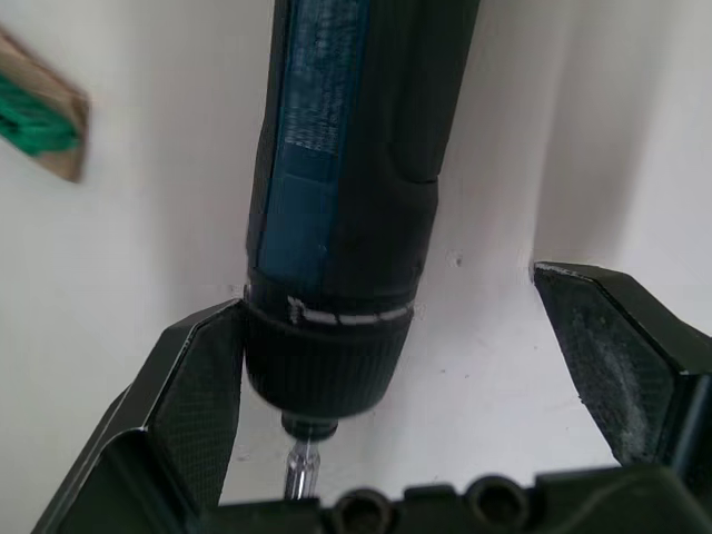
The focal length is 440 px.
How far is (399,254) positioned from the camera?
0.269ft

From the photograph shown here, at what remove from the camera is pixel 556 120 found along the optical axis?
93mm

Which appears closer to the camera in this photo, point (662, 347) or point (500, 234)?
point (662, 347)

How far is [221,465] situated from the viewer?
0.278ft

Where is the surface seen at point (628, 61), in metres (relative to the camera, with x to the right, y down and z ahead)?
(0.055, -0.042, 0.087)

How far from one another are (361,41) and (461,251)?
0.055m

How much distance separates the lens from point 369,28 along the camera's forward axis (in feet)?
0.218

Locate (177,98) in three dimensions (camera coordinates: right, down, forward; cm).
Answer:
(-4.6, -4.2, 10.8)

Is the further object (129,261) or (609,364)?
(129,261)

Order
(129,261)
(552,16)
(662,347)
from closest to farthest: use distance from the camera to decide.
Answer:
(662,347), (552,16), (129,261)

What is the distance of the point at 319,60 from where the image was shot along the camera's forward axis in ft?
0.228

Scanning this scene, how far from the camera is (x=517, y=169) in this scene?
0.097m

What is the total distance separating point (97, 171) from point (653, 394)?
5.59 inches

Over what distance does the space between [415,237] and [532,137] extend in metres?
0.038

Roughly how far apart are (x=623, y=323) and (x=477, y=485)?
1.38 inches

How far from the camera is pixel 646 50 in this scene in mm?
85

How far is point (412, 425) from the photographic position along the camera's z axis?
0.123m

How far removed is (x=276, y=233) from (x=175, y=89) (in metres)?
0.056

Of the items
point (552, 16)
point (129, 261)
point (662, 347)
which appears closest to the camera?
point (662, 347)

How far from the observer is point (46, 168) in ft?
0.411

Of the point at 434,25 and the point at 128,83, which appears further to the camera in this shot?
the point at 128,83

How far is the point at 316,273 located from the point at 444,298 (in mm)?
42

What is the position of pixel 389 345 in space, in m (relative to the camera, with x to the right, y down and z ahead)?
(0.007, 0.017, 0.090)
